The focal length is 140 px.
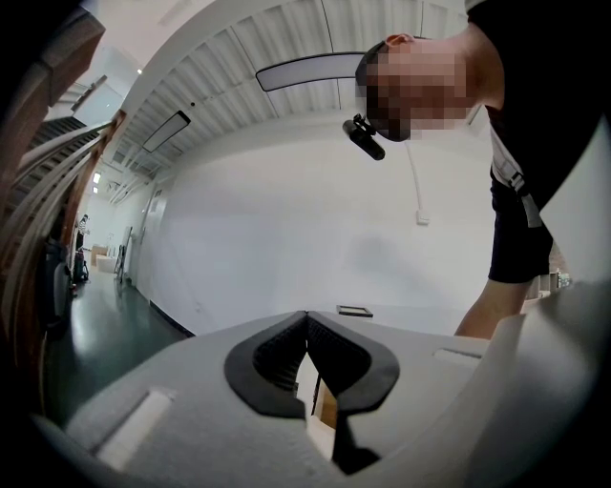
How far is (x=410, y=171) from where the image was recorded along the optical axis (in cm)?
95.8

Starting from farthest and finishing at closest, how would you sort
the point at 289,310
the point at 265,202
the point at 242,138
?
the point at 242,138, the point at 265,202, the point at 289,310

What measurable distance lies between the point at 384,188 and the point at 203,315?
1.966m

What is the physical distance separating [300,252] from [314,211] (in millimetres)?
333

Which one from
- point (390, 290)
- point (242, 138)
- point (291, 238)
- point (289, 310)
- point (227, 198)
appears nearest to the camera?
point (390, 290)

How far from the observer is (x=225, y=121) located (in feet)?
4.953

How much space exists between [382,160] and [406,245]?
29.03 inches

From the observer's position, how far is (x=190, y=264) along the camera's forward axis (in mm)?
1320

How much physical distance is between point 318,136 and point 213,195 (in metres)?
1.314

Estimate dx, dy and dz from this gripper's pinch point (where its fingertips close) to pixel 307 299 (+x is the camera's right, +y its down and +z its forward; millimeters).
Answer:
(7, 346, 841)

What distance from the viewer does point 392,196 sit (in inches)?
37.66

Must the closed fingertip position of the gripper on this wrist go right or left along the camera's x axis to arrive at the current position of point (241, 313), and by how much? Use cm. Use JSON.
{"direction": "left", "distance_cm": 53.8}

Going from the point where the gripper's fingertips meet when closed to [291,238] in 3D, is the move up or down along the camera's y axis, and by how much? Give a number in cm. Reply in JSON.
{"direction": "up", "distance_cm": 7.9}

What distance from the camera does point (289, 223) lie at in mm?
1113

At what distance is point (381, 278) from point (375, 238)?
27.3cm

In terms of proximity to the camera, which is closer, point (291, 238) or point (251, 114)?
point (291, 238)

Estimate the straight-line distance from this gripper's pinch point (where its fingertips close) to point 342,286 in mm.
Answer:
873

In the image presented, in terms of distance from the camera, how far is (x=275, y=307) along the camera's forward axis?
0.993 meters

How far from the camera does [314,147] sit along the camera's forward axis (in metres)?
1.232

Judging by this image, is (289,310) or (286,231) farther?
(286,231)

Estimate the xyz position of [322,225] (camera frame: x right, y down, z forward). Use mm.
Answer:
(121, -123, 1045)

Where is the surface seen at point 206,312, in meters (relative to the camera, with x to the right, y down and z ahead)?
(-0.949, 0.675, 1.139)

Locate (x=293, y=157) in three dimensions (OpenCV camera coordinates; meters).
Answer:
(-0.117, -0.813, 1.261)

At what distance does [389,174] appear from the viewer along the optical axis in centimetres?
99.8

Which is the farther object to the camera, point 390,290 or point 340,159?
point 340,159

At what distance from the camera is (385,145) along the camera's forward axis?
106.0 centimetres

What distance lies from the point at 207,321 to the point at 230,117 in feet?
8.159
